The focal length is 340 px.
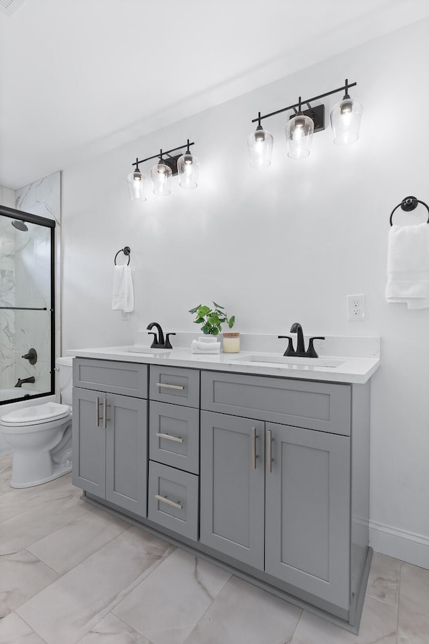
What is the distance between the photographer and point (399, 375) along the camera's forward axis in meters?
1.59

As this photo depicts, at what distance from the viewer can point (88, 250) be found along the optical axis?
2857 mm

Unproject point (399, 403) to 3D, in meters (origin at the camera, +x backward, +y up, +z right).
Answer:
(-1.59, -0.38, 0.86)

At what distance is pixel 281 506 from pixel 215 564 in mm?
476

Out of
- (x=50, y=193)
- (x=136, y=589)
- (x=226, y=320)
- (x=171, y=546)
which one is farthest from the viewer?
(x=50, y=193)

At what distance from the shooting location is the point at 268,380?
4.33 ft

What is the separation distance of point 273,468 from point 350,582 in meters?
0.42

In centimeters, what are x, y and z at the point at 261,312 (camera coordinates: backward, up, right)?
(-196, 5, 27)

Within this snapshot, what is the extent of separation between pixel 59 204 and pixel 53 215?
139 millimetres

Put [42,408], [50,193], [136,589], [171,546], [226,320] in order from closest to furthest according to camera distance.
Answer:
[136,589] < [171,546] < [226,320] < [42,408] < [50,193]

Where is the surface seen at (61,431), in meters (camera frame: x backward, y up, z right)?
(-2.43, -0.78, -1.09)

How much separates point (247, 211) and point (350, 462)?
144cm

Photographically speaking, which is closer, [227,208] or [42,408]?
[227,208]

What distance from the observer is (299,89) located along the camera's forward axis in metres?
1.86

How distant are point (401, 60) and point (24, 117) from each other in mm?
2333

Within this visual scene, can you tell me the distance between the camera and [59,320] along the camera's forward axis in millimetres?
3104

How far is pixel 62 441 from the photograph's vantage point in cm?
247

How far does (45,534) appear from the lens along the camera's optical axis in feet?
5.63

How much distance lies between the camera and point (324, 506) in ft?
3.92

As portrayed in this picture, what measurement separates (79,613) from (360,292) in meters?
1.77

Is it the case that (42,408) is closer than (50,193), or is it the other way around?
(42,408)

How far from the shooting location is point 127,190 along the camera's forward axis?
2580mm
